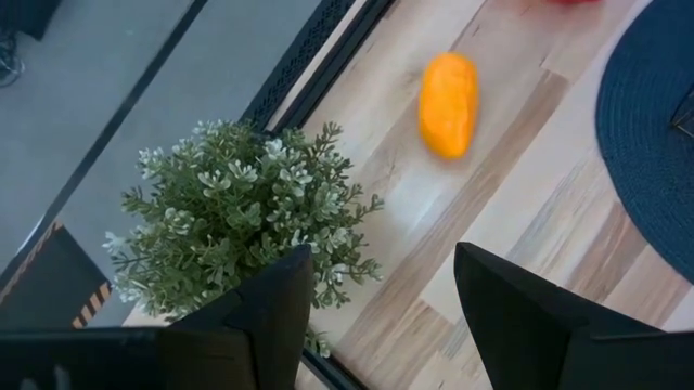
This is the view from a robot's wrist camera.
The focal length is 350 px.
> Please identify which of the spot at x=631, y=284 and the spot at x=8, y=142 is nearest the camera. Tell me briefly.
That's the spot at x=631, y=284.
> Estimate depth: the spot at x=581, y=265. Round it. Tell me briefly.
Its depth is about 32 cm.
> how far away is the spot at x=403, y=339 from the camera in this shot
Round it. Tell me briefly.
It's 36 cm away.
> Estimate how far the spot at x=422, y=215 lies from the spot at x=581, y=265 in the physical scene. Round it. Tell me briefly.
Close to 15 cm.
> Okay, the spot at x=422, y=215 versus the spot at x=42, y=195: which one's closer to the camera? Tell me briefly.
The spot at x=422, y=215 is nearer.
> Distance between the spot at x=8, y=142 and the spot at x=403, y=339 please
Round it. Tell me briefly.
Close to 252 cm.
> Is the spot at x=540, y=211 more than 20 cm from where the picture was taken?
yes
